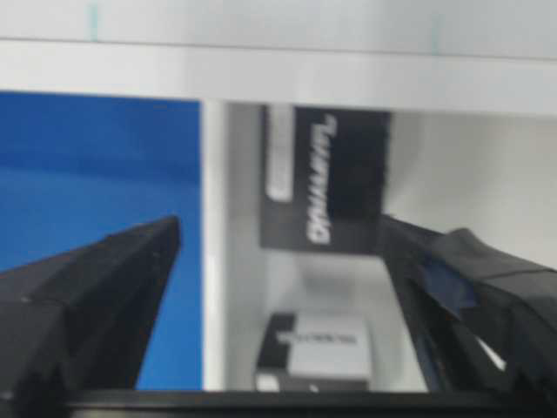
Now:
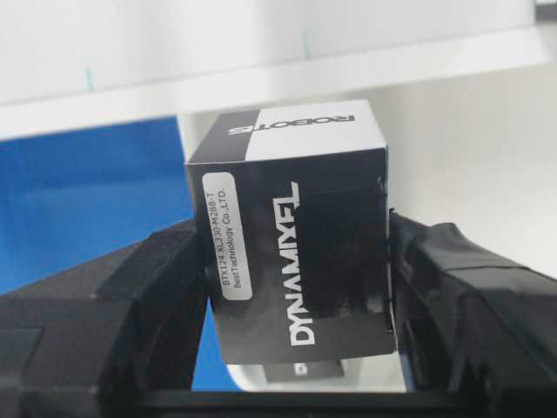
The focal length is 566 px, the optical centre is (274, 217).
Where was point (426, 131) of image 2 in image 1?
[520, 182]
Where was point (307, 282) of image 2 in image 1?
moved
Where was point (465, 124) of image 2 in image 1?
out of view
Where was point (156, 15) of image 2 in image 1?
out of view
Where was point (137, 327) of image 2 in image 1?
on the gripper
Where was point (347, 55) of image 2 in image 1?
[498, 56]
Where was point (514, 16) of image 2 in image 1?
out of view
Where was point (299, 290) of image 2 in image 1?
out of view
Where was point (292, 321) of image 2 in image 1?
out of view
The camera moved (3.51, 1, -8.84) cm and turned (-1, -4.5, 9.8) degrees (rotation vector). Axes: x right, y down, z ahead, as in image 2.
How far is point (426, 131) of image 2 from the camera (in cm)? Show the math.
Same point in image 1: (520, 182)
Lens distortion: small
Without the rotation = (520, 182) rotated by (1, 4.5, -9.8) degrees = (564, 124)
Parallax in x = 564 - 426 = 138 px
Pixels from centre = 564 - 274 = 290 px
Depth = (focal length * move right - pixels from centre * move ahead) / parallax = (566 * 3.51 - 290 * (-8.84)) / 138 = (1986.66 - (-2563.6)) / 138 = 4550.26 / 138 = 33.0 cm
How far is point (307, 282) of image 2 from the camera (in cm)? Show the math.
Same point in image 1: it moved, so can't triangulate
Depth by eye: about 12.3 cm
